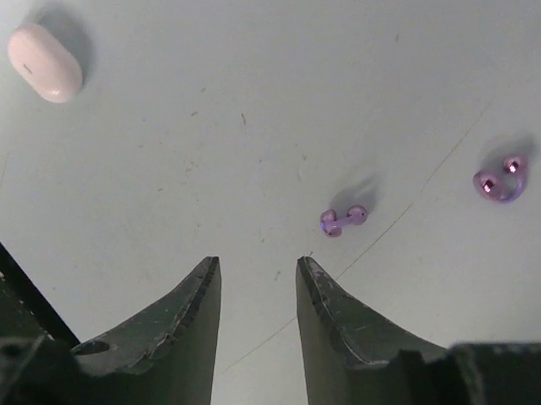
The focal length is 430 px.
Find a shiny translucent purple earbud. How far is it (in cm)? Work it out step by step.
Pixel: (492, 185)
Edges: (480, 194), (527, 170)
Apparent span = √((527 - 480)² + (194 - 170)²) = 53 px
Actual span ≈ 2.9 cm
Depth = focal length × actual span / apparent span = 430 × 2.9 / 53 = 23.5 cm
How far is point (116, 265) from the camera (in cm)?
34.9
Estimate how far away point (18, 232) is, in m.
0.379
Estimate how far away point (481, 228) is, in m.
0.255
